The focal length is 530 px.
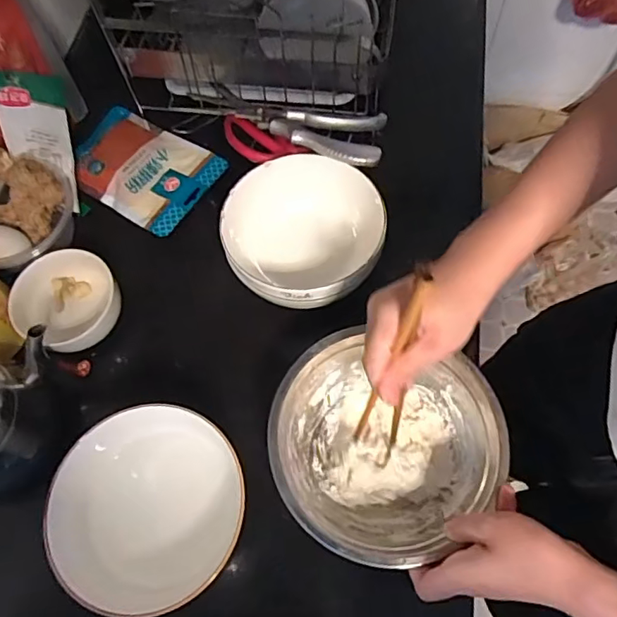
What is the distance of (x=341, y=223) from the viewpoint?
1.838ft

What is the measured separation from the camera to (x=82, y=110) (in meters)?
0.68

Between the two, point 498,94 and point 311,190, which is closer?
point 311,190

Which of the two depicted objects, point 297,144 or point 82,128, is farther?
point 82,128

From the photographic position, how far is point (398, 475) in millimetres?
471

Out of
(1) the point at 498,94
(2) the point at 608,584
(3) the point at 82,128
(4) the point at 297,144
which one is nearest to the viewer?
(2) the point at 608,584

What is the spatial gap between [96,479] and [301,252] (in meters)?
0.29

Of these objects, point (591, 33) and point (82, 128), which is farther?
point (591, 33)

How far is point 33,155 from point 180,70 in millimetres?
192

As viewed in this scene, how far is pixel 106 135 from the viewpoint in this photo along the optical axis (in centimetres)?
65.2

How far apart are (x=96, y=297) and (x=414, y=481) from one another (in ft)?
1.22

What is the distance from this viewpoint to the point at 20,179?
54.8 centimetres

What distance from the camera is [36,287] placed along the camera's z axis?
22.12 inches

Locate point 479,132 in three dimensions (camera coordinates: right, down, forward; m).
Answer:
(0.223, -0.232, 0.695)

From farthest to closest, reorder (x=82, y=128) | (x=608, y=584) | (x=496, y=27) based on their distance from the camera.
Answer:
(x=496, y=27) → (x=82, y=128) → (x=608, y=584)

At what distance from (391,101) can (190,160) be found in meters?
0.27

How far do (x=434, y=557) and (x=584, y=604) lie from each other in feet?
0.35

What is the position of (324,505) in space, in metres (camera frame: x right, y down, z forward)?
(0.013, 0.172, 0.469)

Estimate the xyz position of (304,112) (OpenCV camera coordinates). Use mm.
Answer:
(-4, -215, 577)

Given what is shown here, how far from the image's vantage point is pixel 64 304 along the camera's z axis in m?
0.57

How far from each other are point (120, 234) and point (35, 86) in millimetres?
175

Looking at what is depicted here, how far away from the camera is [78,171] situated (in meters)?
0.63

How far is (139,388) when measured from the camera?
1.945 ft
